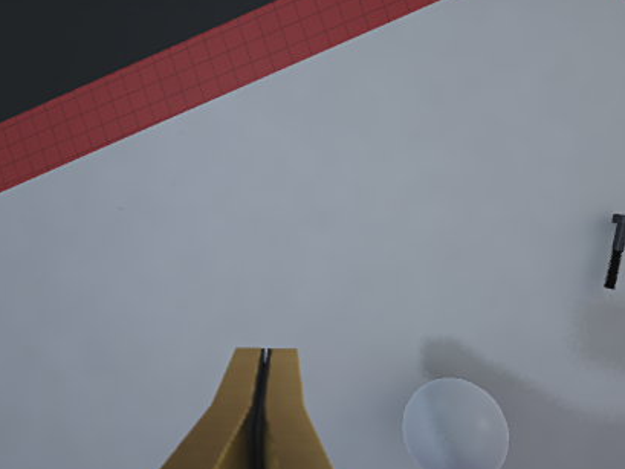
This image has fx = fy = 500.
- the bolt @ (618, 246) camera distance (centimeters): 29.2
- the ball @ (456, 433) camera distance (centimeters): 26.7
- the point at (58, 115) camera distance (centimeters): 35.2
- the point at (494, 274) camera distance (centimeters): 31.1
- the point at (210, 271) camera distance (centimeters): 34.1
